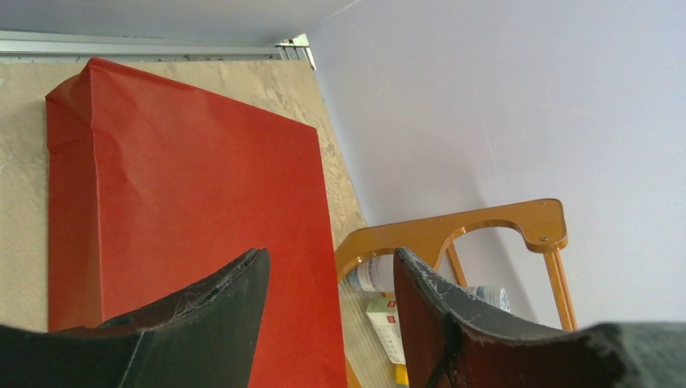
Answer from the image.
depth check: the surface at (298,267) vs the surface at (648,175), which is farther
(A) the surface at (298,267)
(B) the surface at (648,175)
B
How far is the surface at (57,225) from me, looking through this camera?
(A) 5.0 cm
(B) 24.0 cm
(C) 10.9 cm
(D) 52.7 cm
B
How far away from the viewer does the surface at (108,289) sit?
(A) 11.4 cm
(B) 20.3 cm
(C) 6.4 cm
B
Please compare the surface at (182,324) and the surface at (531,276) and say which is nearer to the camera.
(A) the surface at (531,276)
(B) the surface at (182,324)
B
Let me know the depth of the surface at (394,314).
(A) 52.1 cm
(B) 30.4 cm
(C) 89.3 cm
A
